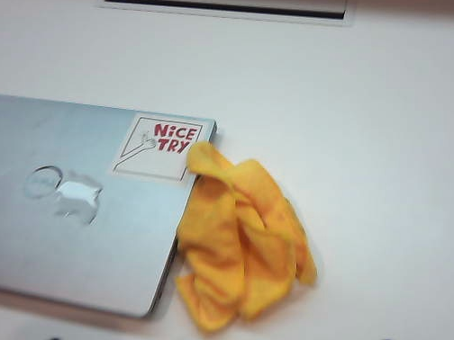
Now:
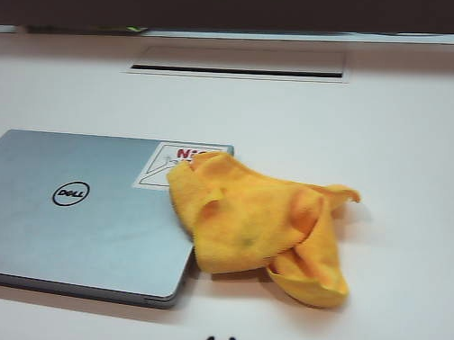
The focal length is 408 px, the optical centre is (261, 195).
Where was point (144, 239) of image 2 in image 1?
[120, 243]
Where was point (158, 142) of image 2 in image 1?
[134, 113]
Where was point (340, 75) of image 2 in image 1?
[343, 14]
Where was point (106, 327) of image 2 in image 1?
[87, 339]
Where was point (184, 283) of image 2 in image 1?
[163, 291]
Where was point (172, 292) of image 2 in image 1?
[149, 307]
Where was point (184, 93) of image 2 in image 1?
[164, 39]
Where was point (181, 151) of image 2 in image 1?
[159, 127]
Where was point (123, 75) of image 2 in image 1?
[95, 10]
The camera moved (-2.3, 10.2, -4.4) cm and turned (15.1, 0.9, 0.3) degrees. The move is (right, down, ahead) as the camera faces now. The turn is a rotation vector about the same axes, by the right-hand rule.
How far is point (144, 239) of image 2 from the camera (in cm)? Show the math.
Same point in image 1: (120, 243)
Lens distortion: small
With the camera's turn undone = (120, 243) rotated by (-15.1, -0.9, -0.3) degrees = (103, 360)
Parallax in y = 360 - 239 = 121 px
Pixels from centre = 360 - 195 = 165 px
Depth = (focal length * move down - pixels from centre * move ahead) / parallax = (408 * 10.2 - 165 * (-4.4)) / 121 = (4161.6 - (-726)) / 121 = 4887.6 / 121 = 40.4 cm
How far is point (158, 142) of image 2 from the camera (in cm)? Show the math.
Same point in image 1: (134, 113)
Lens distortion: small
With the camera's turn undone = (134, 113) rotated by (-15.1, -0.9, -0.3) degrees = (129, 222)
Parallax in y = 222 - 142 = 80 px
Pixels from centre = 222 - 195 = 27 px
Depth = (focal length * move down - pixels from centre * move ahead) / parallax = (408 * 10.2 - 27 * (-4.4)) / 80 = (4161.6 - (-118.8)) / 80 = 4280.4 / 80 = 53.5 cm
